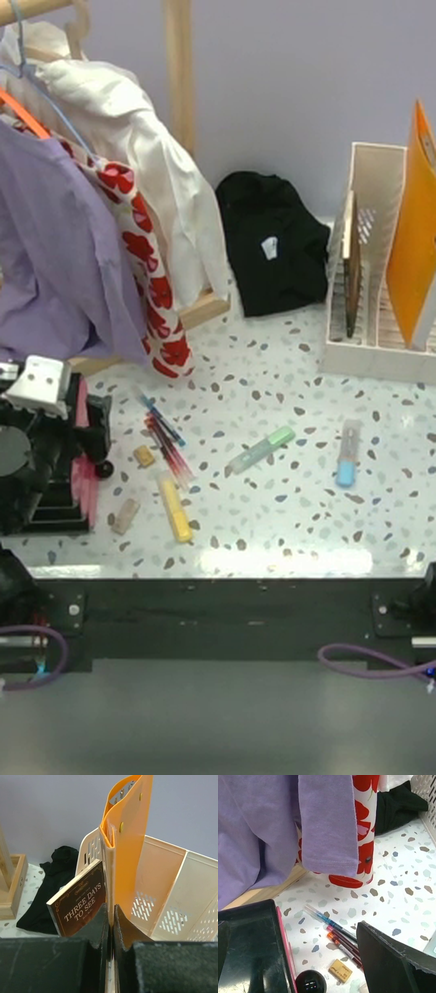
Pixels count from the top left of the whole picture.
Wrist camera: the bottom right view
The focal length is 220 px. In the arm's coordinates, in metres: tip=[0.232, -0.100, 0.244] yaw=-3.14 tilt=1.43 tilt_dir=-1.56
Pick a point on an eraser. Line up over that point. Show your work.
Eraser: at (340, 970)
Spot straight below the gripper: (304, 988)
Error right in the picture ≈ 0.056 m
Error up in the picture ≈ 0.025 m
Picture right, in the arm's axes = (cos(yaw), sin(yaw)) = (cos(-3.14), sin(-3.14)) = (-1.000, -0.002)
Picture up, in the arm's axes = (-sin(yaw), cos(yaw)) = (0.002, -1.000)
Move = error right × picture right + error up × picture up = 0.056 × (-1.000, -0.002) + 0.025 × (0.002, -1.000) = (-0.056, -0.025) m
New position = tip + move = (0.232, -0.100) + (-0.056, -0.025) = (0.176, -0.125) m
Length of the move = √((-0.056)² + (-0.025)²) = 0.061 m
Already lined up (within 0.02 m)? 0.061 ≥ 0.02, so no
